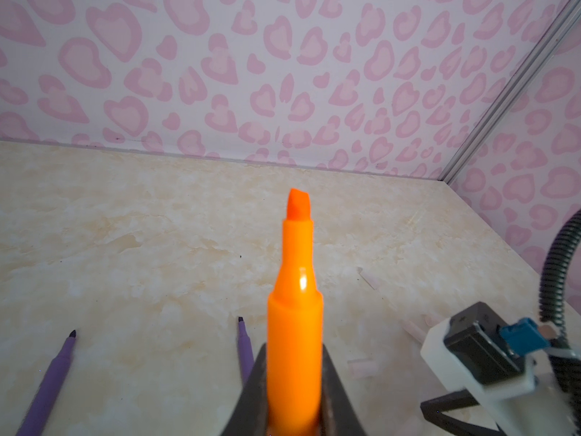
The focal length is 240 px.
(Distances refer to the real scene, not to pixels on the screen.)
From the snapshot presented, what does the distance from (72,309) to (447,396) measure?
1.293 ft

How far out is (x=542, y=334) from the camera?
132 mm

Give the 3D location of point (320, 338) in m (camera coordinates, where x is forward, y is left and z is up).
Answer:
(0.063, -0.008, -0.029)

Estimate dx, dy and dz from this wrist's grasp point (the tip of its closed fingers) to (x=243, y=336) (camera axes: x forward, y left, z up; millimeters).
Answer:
(197, 55, -82)

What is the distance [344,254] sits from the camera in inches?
17.60

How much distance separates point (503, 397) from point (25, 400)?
367 millimetres

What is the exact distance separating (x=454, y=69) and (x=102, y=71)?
75.2cm

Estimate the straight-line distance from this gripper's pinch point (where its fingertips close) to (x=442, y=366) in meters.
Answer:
0.12

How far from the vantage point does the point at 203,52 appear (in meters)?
0.45

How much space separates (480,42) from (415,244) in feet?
1.54

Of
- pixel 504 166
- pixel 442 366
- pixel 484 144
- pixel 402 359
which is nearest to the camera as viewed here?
pixel 442 366

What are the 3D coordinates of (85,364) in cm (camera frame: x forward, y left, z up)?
(24.6, 20.6, -13.7)

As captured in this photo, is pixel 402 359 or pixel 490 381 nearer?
pixel 490 381

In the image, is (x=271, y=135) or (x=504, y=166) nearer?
(x=271, y=135)

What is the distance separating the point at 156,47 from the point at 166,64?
26 mm

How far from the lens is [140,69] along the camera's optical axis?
439mm

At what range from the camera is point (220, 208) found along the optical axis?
0.45m

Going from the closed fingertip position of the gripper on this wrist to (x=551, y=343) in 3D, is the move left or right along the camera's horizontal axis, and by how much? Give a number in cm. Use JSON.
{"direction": "right", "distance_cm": 14.5}

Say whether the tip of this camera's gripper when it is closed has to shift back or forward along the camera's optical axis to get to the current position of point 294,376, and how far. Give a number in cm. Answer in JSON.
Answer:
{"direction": "back", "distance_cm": 3.4}

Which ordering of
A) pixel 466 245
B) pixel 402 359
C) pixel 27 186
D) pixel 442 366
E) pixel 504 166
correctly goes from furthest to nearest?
pixel 504 166 > pixel 466 245 > pixel 27 186 > pixel 402 359 > pixel 442 366

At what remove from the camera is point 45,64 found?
40.2 cm

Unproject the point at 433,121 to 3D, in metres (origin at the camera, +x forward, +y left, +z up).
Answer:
(0.675, -0.397, 0.251)

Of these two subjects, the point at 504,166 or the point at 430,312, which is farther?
the point at 504,166

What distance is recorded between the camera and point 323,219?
0.50 metres

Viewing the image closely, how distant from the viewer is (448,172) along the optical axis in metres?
0.81

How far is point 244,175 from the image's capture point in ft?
1.75

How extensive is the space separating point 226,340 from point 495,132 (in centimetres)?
86.5
